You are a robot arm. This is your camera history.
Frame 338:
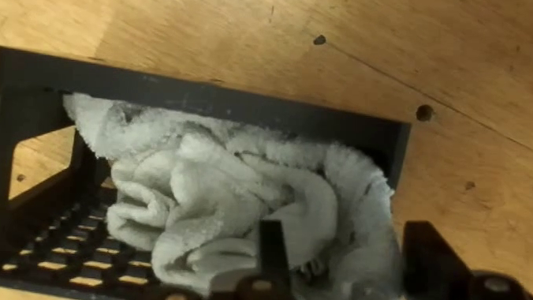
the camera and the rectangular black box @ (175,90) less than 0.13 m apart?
No
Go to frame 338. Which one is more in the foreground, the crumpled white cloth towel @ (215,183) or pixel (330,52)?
The crumpled white cloth towel @ (215,183)
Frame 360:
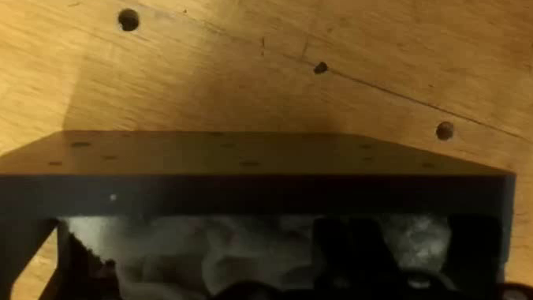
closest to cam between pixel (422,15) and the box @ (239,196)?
The box @ (239,196)
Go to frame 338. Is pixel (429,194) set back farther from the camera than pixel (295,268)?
Yes
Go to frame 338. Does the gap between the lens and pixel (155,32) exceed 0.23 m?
Yes
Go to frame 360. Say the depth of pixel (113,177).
Approx. 0.128 m
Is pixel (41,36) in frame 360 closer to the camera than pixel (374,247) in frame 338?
No
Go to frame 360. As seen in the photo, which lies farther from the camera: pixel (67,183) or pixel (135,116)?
Pixel (135,116)
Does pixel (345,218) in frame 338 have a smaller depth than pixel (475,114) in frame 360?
Yes
